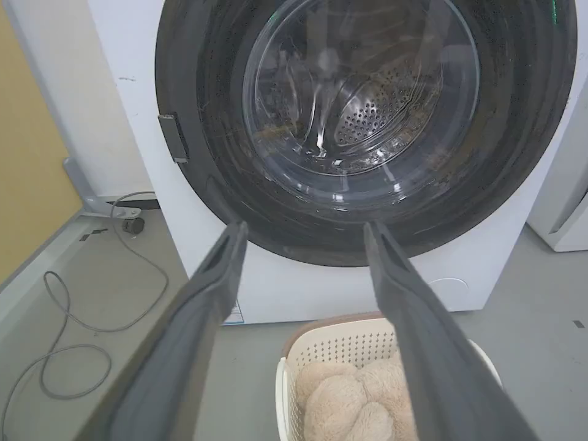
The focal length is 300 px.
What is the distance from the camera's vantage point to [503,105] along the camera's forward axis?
0.353m

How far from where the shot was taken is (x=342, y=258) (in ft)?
1.605

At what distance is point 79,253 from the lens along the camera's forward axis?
3.254 feet

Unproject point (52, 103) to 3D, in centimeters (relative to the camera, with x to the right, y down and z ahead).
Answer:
(-73.8, -35.8, 91.0)

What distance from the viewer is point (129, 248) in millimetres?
979

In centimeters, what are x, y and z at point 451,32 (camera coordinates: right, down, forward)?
(19.4, -23.3, 34.3)

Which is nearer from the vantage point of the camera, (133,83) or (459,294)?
(133,83)

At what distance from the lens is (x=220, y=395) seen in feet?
1.927

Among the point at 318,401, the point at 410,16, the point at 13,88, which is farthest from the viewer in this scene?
the point at 13,88

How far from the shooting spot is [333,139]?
18.20 inches

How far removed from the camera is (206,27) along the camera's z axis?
12.63 inches

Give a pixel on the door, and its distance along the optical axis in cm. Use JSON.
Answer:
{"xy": [211, 104], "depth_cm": 37.8}

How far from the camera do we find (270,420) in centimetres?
54.2

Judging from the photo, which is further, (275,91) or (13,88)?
(13,88)

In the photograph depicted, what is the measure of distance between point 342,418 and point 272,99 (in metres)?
0.462

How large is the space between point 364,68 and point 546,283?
2.398ft

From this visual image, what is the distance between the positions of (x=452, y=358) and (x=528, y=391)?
2.278 ft

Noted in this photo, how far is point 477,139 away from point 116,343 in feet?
2.739
